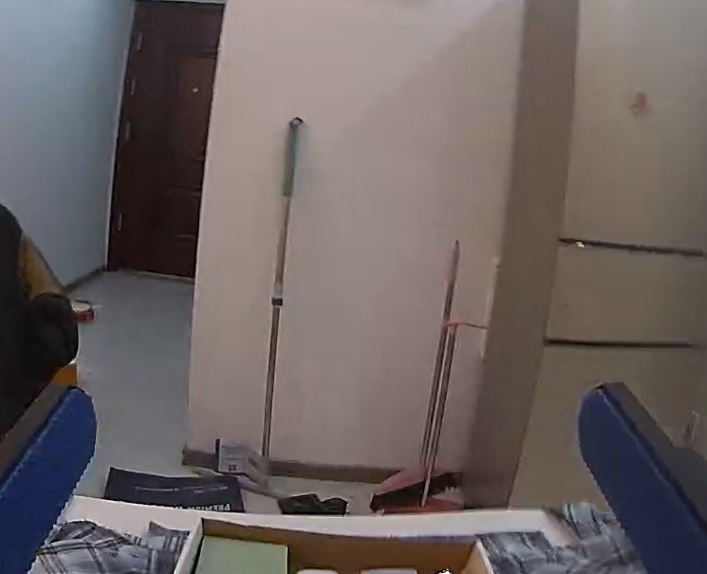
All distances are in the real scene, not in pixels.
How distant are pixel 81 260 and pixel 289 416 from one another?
8.755ft

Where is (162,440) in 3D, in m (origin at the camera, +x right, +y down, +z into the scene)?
(-0.693, 0.579, 2.023)

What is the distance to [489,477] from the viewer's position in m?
1.66

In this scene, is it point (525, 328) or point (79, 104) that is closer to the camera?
point (525, 328)

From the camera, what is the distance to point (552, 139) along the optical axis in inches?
55.31

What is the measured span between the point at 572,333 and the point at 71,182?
10.827ft

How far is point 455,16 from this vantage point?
165.7 centimetres

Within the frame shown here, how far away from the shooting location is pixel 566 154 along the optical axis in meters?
1.30

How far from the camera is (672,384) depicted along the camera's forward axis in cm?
141.8

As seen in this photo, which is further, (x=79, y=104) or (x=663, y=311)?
(x=79, y=104)

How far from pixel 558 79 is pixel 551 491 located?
43.02 inches

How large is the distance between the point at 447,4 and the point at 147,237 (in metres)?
3.33

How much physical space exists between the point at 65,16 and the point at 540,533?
11.577ft

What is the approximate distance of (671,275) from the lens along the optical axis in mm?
1348

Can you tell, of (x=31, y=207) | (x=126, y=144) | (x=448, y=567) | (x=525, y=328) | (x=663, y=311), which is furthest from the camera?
(x=126, y=144)

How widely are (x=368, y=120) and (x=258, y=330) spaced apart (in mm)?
730

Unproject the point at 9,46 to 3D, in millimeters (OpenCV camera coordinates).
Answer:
(-1708, -1147, 2341)

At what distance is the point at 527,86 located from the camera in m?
1.61

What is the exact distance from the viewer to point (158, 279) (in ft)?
14.26

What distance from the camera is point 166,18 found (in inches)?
157.99

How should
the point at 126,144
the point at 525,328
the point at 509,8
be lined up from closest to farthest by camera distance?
the point at 525,328 < the point at 509,8 < the point at 126,144

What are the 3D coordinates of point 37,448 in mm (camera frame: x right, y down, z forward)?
(-52, 29, 85)

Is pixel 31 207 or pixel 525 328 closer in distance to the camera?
pixel 525 328
